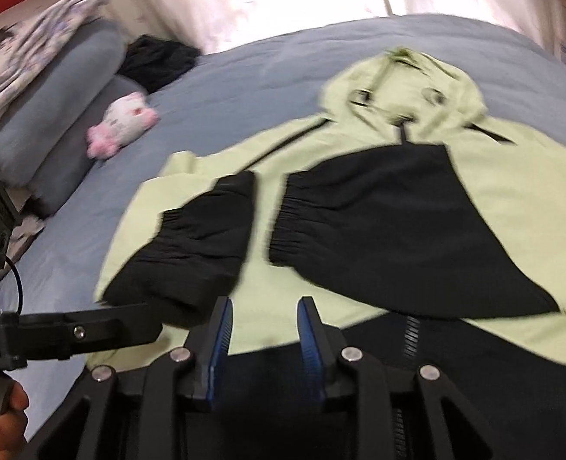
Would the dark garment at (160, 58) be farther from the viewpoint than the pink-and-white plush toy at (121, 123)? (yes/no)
Yes.
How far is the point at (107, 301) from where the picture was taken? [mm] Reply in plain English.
The distance between the lens and the point at (107, 301) is 227 mm.
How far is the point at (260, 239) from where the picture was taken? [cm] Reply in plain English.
The point at (260, 239) lies at roughly 25.6 cm from the camera.
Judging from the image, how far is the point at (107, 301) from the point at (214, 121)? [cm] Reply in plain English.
The distance from the point at (107, 301) to the point at (214, 121) is 41.7 cm.
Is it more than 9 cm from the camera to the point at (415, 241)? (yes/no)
Yes.
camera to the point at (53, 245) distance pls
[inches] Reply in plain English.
The camera sees the point at (53, 245) at a depth of 17.3 in.
